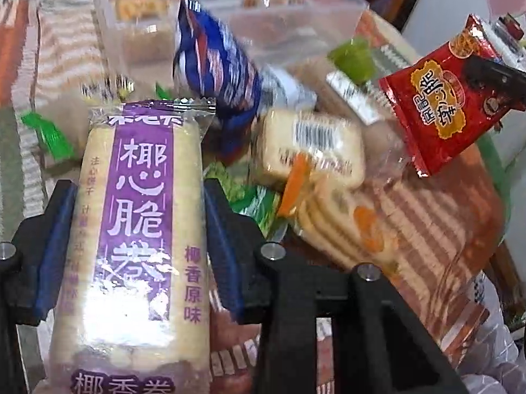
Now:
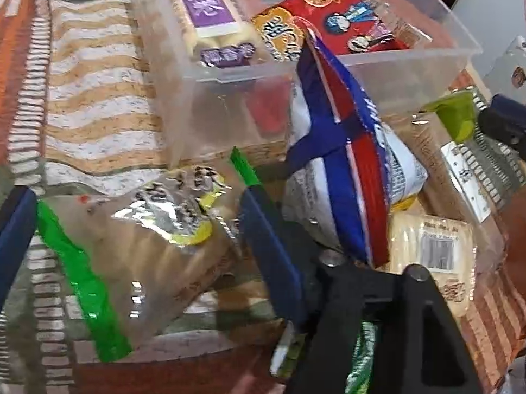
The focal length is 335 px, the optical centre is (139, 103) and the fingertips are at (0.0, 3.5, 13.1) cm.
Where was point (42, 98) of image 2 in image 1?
[33, 70]
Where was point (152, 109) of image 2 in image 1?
[105, 70]
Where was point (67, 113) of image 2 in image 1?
[50, 77]
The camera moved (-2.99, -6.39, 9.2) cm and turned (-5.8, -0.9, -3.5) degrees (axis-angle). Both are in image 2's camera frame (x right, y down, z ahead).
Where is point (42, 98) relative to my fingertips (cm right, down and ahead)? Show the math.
In image 1: (33, 70)
Lens distortion: small
Without the rotation = (33, 70) rotated by (5.8, 0.9, 3.5) degrees = (40, 29)
Disparity in y = 29 - 98 = -69 px
Pixels from centre = 29 - 103 = -74 px
Depth = (focal length * move down - pixels from centre * move ahead) / disparity = (335 * (-6.39) - (-74) * 9.2) / (-69) = (-2140.65 - (-680.8)) / (-69) = -1459.85 / (-69) = 21.2 cm
Right of the camera: about -6.4 cm
Down from the camera: about -0.3 cm
Offset = (right, down, depth) - fingertips = (-6.4, -0.3, 21.2) - (0.0, 3.5, 13.1) = (-6.4, -3.8, 8.1) cm
If I closed now, would that point be between the fingertips? no
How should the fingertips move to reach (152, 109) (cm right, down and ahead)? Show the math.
In image 1: (105, 70)
Lens distortion: small
Without the rotation = (105, 70) rotated by (5.8, 0.9, 3.5) degrees = (113, 33)
Disparity in y = 33 - 109 = -76 px
Pixels from centre = 33 - 103 = -70 px
Depth = (focal length * move down - pixels from centre * move ahead) / disparity = (335 * (-6.39) - (-70) * 9.2) / (-76) = (-2140.65 - (-644)) / (-76) = -1496.65 / (-76) = 19.7 cm
Right of the camera = (x - centre x) * depth / focal length = (152 - 139) * 19.7 / 335 = 0.8 cm
Down from the camera = (y - centre y) * depth / focal length = (109 - 103) * 19.7 / 335 = 0.4 cm
Offset = (right, down, depth) - fingertips = (0.8, 0.4, 19.7) - (0.0, 3.5, 13.1) = (0.8, -3.1, 6.6) cm
If I closed now, would that point be between the fingertips? no
